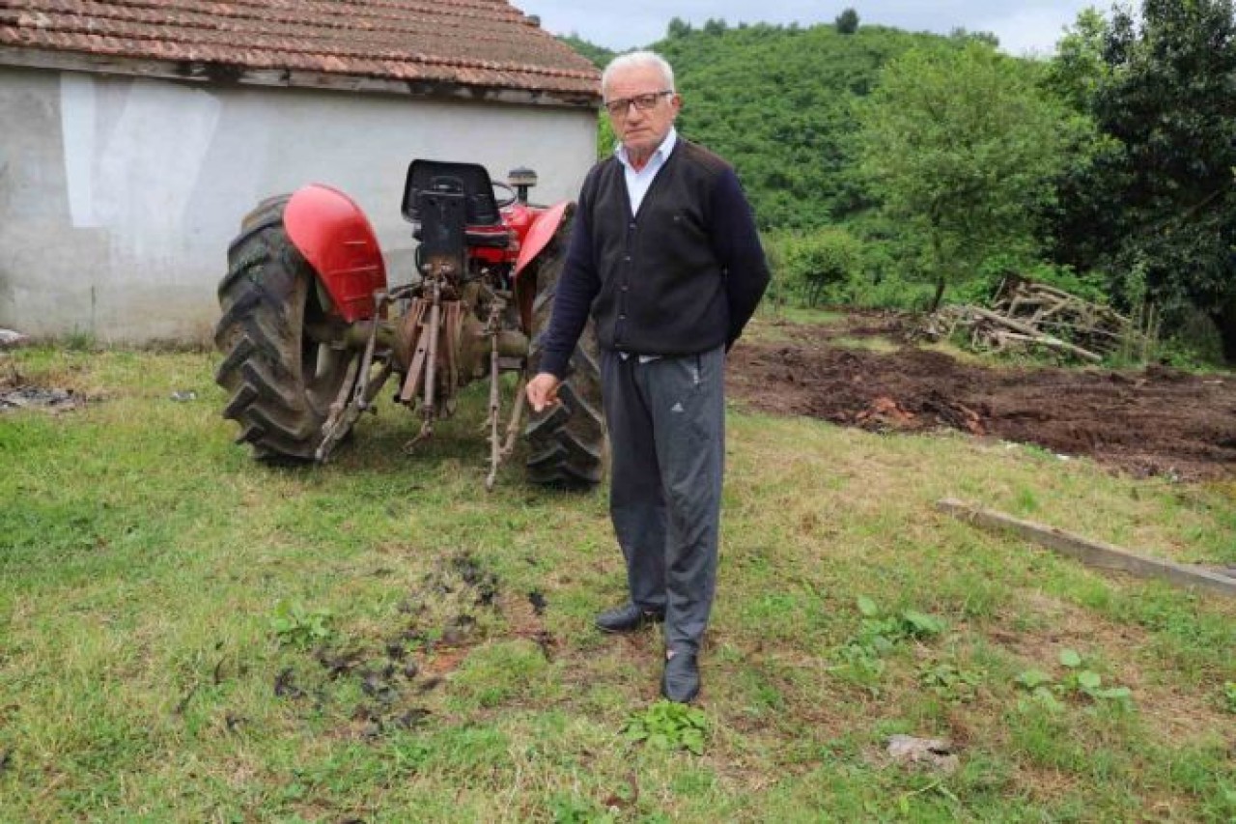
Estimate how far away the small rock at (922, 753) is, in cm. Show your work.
Opposite edges: (886, 743), (958, 758)
Actual size ≈ 20.8 cm
Apparent size = √((958 - 886)² + (758 - 743)²) = 74 px
Focal length ≈ 970 px
Depth = focal length · actual size / apparent size = 970 · 20.8 / 74 = 272.6 cm
